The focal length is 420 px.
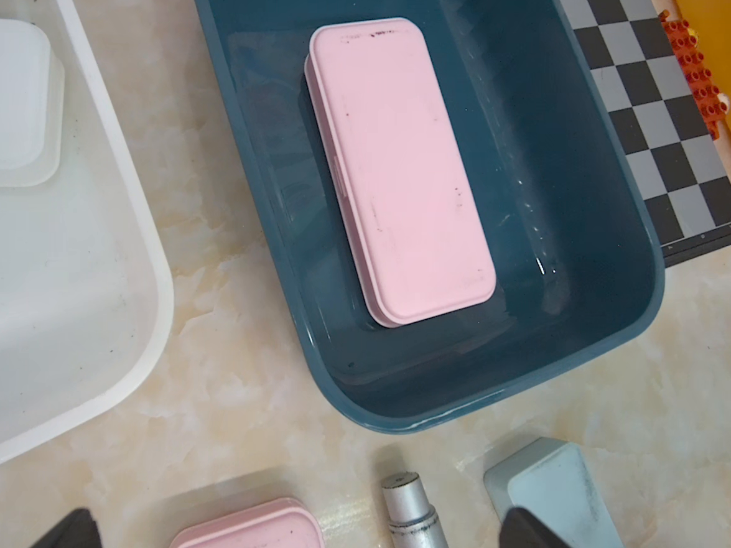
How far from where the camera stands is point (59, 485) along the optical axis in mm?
209

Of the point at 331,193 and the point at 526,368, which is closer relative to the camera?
the point at 526,368

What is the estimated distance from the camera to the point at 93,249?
0.240 m

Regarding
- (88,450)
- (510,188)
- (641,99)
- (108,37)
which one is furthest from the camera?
(641,99)

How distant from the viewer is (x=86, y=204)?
0.245 metres

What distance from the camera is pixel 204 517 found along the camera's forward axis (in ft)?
0.764

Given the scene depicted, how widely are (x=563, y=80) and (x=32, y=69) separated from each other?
0.345 meters

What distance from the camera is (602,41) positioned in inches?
15.20

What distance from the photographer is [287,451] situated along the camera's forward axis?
259 mm

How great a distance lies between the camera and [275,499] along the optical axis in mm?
245

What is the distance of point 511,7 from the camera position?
34.8 centimetres

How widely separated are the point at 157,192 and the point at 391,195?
156mm

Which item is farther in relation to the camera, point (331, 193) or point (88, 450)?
point (331, 193)

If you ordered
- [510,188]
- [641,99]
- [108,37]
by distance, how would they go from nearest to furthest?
1. [108,37]
2. [510,188]
3. [641,99]

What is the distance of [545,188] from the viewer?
354 mm

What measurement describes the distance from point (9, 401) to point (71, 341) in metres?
0.044

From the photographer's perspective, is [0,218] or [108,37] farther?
[108,37]

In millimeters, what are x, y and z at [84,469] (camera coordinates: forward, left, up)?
(215, 163, -106)

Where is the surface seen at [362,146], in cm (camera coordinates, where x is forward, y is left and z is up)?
(27.9, 0.4, 7.7)

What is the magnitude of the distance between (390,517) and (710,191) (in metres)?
0.353

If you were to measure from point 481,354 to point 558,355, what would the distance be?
0.054 m

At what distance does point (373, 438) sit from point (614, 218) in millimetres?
216

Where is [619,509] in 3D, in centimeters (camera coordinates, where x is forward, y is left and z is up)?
(33.5, -18.5, -16.5)
